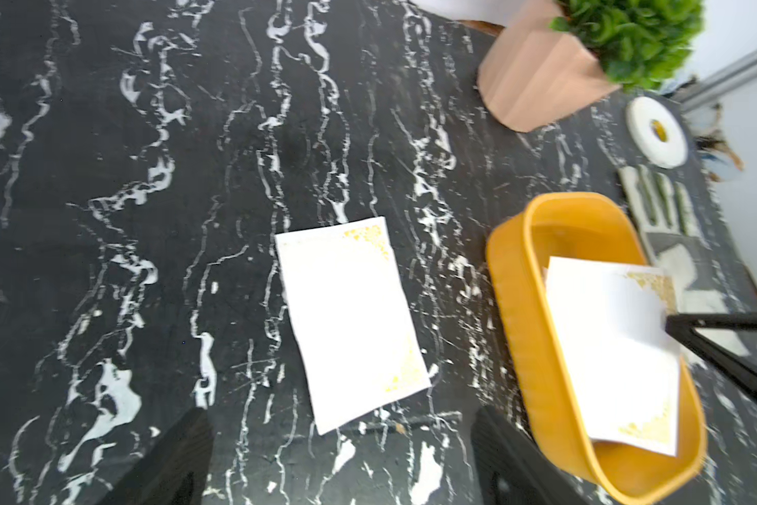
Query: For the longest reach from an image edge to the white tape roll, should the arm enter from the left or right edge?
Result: left
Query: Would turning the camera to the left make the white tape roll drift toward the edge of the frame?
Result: yes
